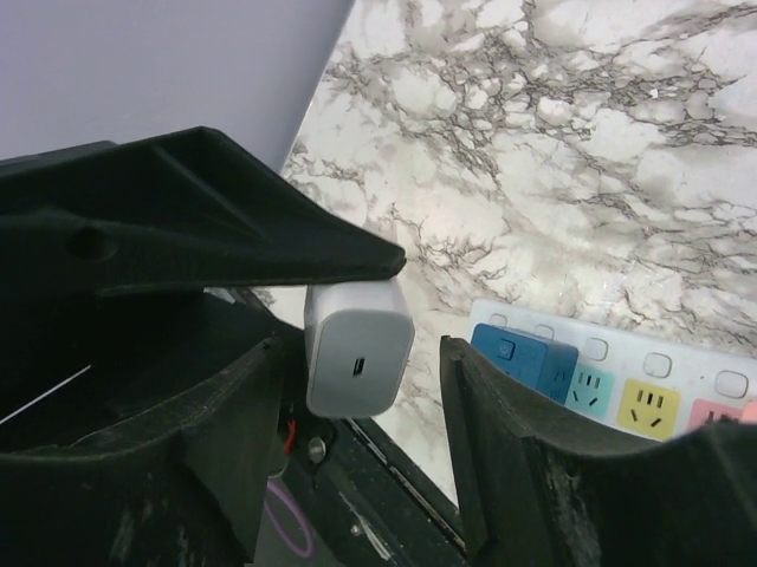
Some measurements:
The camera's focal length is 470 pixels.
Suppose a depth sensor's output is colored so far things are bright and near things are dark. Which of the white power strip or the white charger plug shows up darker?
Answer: The white charger plug.
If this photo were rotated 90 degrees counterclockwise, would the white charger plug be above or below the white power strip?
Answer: Below.
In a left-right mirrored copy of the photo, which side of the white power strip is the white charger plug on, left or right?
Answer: Right.
